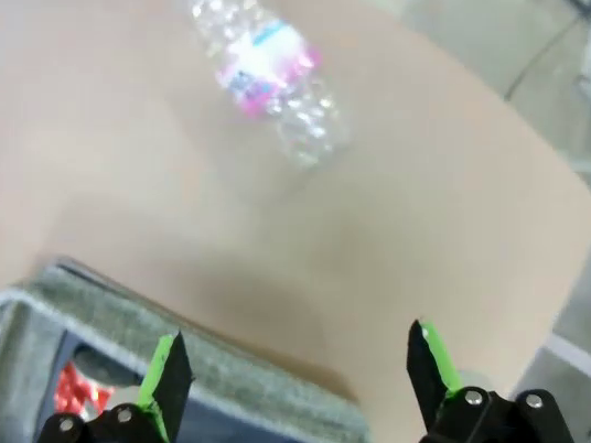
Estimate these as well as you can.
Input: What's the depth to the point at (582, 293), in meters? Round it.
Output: 1.32
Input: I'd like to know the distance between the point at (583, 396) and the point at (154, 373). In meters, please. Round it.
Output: 2.08
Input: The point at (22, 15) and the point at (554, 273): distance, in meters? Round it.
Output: 0.49
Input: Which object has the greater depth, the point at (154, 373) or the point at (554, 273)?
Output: point at (554, 273)
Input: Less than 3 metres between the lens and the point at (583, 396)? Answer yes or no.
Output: yes
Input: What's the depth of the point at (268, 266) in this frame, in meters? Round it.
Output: 0.27
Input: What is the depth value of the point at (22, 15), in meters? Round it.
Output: 0.23
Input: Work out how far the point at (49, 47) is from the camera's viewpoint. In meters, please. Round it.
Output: 0.24
